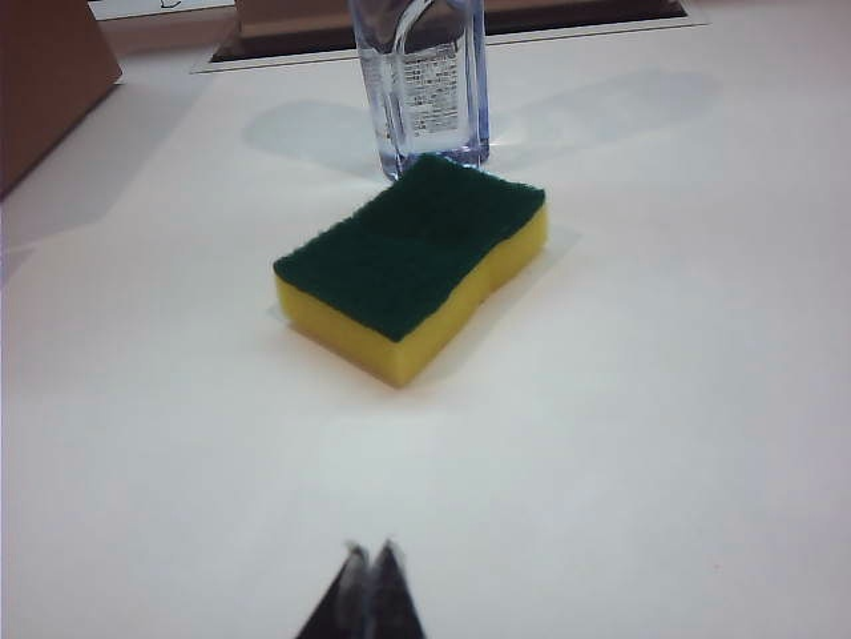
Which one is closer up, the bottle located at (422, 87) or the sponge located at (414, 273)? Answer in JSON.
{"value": "sponge"}
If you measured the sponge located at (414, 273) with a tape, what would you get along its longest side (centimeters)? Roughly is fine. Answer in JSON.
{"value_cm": 11}
